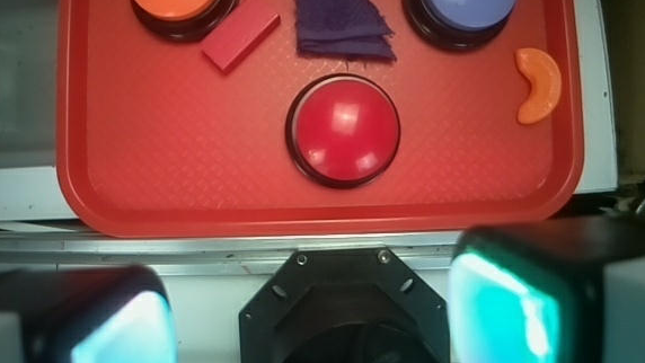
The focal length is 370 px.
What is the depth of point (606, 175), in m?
0.288
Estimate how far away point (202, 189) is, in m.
0.280
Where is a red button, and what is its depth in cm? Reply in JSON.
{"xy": [343, 129], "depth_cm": 24.8}
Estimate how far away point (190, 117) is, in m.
0.281
